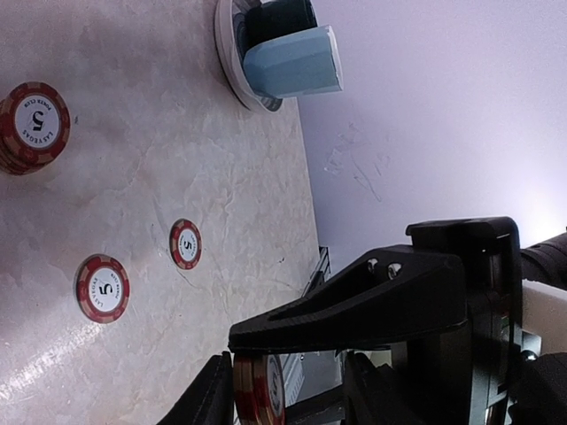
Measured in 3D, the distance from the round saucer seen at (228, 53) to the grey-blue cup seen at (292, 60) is 72 millimeters.
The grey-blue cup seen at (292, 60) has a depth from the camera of 319 millimeters.
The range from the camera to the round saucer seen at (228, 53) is 301 millimeters.
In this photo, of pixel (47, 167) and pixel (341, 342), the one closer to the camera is pixel (341, 342).
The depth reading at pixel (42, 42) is 117 millimeters.
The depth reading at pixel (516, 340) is 83 millimeters.
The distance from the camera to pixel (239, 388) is 91 millimeters.
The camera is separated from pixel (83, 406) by 126 millimeters.
